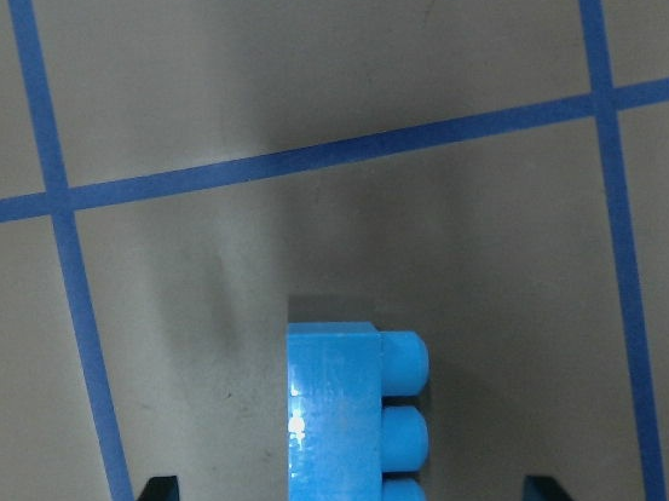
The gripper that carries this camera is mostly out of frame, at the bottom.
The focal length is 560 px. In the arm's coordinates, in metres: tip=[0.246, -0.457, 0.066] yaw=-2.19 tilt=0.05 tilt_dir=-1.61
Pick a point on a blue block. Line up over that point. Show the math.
Blue block: at (339, 456)
Going straight down, the gripper lands at: (342, 437)
Gap right in the picture ≈ -0.001 m
Gap up in the picture ≈ -0.007 m
Picture right, in the arm's axes = (cos(yaw), sin(yaw)) = (cos(-2.19), sin(-2.19)) = (-0.580, -0.814)
Picture up, in the arm's axes = (-sin(yaw), cos(yaw)) = (0.814, -0.580)
Move = gap right · picture right + gap up · picture up = -0.001 · (-0.580, -0.814) + (-0.007) · (0.814, -0.580) = (-0.005, 0.005) m
Goal = tip + move = (0.246, -0.457) + (-0.005, 0.005) = (0.241, -0.452) m
Distance to move = √((-0.005)² + 0.005²) = 0.007 m
Lined up to begin with (within 0.02 m)? 0.007 < 0.02, so yes
